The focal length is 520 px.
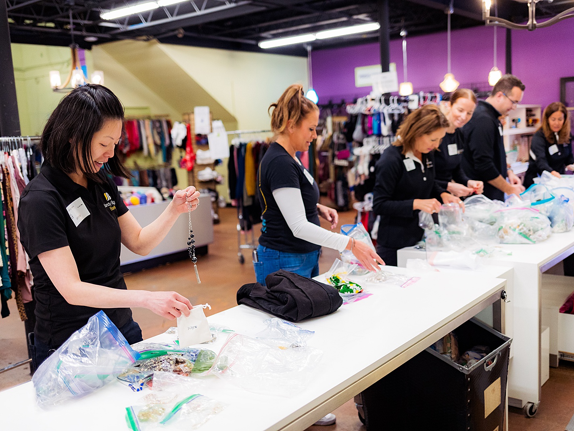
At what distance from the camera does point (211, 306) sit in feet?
16.3

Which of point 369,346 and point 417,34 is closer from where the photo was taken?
point 369,346

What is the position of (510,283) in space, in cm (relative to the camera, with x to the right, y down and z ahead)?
(111, 34, 260)

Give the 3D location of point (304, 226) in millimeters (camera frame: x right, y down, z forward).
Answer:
(79, 50, 2380)

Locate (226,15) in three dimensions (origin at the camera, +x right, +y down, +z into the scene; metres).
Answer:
(-1.01, -3.32, 8.70)

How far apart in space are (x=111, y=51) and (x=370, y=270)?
9802 millimetres

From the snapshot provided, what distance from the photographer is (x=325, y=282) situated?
91.2 inches

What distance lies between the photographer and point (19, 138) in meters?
3.46

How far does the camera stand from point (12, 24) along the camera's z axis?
862 centimetres

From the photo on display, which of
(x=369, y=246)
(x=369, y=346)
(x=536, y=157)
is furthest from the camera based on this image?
(x=536, y=157)

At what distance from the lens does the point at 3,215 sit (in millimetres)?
3464

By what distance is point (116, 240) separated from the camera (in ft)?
5.85

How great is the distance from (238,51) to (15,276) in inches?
365

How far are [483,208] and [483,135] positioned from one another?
110 centimetres

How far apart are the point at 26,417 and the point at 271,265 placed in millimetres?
1405

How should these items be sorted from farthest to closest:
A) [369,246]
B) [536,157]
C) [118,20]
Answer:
[118,20]
[536,157]
[369,246]

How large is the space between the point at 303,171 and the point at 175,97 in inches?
377

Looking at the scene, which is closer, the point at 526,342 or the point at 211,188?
the point at 526,342

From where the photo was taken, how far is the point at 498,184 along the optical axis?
402 cm

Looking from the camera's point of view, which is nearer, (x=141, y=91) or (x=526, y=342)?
(x=526, y=342)

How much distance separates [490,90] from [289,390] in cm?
1066

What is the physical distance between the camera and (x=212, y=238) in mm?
7288

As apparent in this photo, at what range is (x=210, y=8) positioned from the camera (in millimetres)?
8743
